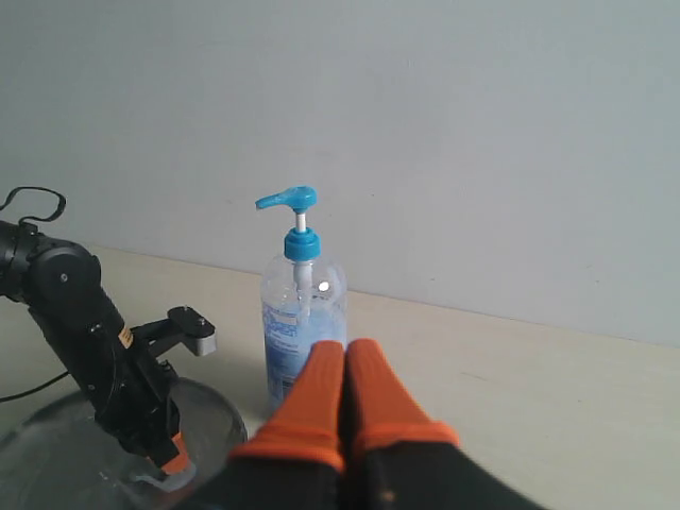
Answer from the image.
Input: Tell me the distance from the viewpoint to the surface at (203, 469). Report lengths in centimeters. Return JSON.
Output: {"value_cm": 52.0}
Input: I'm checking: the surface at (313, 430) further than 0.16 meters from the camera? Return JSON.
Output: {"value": false}
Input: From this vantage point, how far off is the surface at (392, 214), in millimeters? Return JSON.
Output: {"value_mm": 747}
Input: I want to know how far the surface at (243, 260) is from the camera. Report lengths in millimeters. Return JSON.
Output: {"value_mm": 883}
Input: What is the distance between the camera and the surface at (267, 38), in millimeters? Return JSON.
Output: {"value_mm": 696}
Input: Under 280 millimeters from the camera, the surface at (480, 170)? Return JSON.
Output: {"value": false}
